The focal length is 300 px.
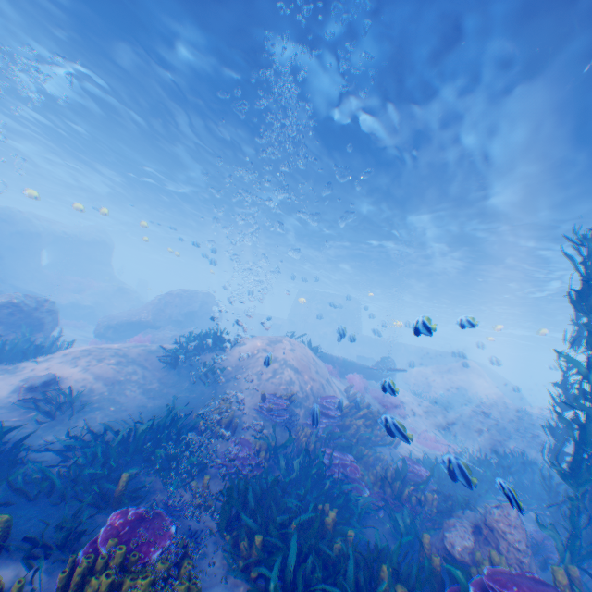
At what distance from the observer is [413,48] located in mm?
8570

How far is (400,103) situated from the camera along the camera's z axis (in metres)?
10.5

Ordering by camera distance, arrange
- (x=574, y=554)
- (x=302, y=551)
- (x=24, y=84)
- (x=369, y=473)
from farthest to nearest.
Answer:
(x=24, y=84) → (x=369, y=473) → (x=574, y=554) → (x=302, y=551)

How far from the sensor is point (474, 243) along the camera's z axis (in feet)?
63.9

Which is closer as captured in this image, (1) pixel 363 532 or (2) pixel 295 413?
(1) pixel 363 532

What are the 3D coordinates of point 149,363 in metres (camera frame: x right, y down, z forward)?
(-5.40, 2.51, 10.91)

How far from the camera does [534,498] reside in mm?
10070

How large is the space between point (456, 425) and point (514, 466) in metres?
8.36

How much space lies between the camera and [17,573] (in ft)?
12.6

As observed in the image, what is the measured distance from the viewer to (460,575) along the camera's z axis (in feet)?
14.8

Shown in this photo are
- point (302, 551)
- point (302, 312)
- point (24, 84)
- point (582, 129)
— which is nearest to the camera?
point (302, 551)

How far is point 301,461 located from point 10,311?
13.1 meters

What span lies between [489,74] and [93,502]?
14271 mm

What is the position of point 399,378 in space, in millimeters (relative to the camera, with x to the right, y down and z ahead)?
(11716, 9404, 33625)

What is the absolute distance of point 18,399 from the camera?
7918 millimetres

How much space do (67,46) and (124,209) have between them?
907 inches

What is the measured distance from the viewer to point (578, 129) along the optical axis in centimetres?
974

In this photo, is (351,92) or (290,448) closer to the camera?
(290,448)

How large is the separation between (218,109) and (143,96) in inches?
145

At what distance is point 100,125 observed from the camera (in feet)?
55.6

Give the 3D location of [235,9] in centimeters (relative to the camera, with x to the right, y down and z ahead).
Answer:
(-180, -849, 877)

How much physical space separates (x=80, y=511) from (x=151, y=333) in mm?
14942
